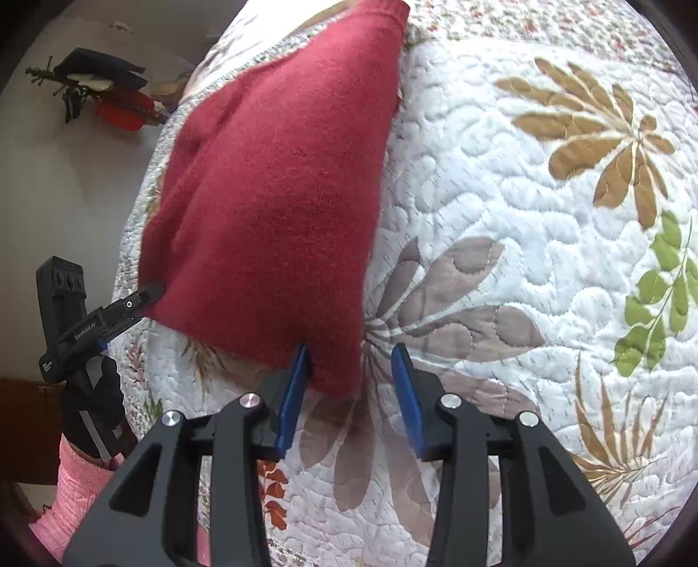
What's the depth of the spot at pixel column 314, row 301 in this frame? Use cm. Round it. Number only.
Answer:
12
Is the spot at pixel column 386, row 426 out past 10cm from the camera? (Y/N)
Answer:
Y
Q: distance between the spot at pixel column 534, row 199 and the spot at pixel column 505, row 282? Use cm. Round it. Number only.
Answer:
5
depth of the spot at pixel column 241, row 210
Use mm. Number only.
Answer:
128
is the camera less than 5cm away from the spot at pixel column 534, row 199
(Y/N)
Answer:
N
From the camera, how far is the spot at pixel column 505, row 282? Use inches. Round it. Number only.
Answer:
4
